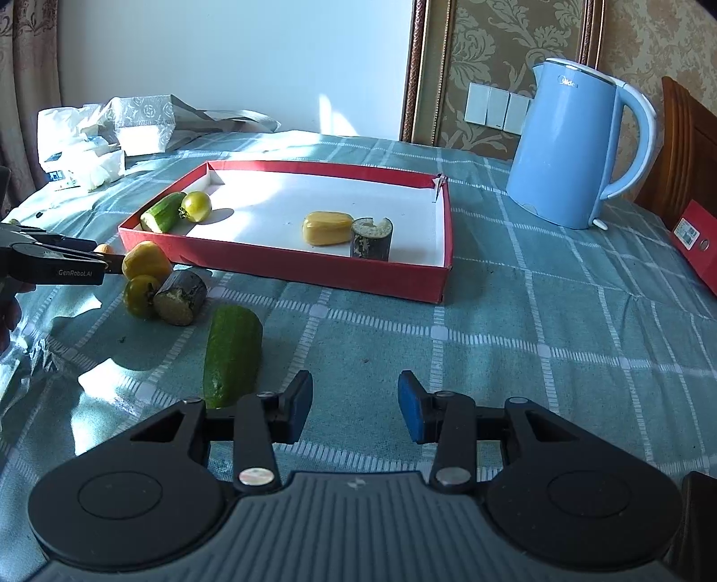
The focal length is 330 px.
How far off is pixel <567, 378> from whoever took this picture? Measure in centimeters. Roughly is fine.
About 21 cm.

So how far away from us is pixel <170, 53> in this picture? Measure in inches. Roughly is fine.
The depth is 25 in.

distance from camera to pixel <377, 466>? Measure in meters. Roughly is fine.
Around 0.16 m.

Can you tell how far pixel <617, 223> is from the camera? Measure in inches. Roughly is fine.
About 17 in.

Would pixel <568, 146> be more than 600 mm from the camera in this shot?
nope

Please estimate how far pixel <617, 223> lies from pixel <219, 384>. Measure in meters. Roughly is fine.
Somewhere around 0.61 m.

